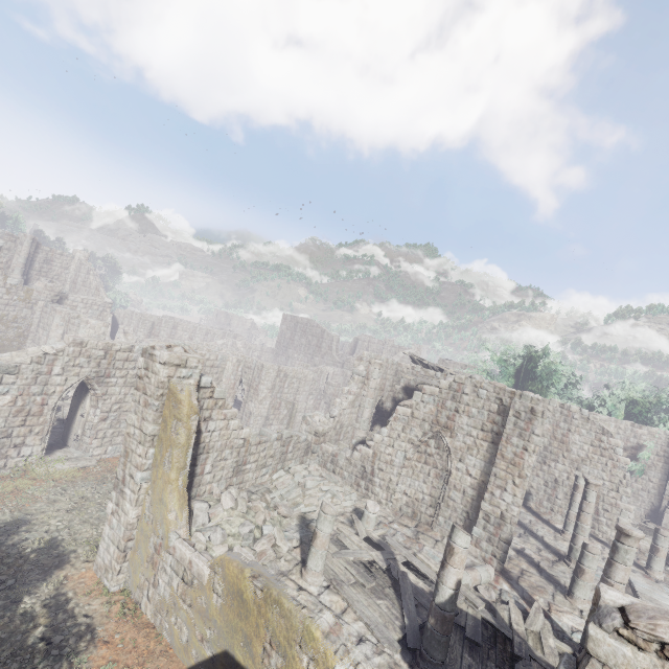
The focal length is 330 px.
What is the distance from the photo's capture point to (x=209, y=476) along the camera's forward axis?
12.7 metres

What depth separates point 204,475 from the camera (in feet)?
40.8

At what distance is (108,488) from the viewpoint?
15.4 m

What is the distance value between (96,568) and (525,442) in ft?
51.2

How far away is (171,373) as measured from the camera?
407 inches

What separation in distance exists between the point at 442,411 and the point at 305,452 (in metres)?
7.58

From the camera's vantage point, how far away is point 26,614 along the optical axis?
8.74 meters

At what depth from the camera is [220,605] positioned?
7969 mm

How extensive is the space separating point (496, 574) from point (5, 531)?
17.6m

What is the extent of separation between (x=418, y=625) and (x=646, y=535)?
2273cm

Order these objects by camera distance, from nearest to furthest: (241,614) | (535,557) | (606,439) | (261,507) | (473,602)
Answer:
(241,614) < (473,602) < (261,507) < (535,557) < (606,439)

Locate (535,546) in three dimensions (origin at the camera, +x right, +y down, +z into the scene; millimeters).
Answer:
(9766, 10273, 16234)

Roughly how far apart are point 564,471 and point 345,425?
13.8 meters

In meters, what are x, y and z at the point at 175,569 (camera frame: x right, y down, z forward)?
(-4.32, 6.36, 9.06)

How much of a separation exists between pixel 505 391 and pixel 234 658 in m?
12.7

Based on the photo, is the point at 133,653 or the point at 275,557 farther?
the point at 275,557

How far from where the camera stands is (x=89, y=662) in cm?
792

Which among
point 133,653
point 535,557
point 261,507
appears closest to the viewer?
point 133,653

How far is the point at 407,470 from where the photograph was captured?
1581 cm

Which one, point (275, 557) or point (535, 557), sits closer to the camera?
point (275, 557)

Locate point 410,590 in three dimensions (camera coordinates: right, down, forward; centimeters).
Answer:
(229, 771, 1009)

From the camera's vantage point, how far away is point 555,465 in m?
21.0

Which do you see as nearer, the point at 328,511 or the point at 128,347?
the point at 328,511
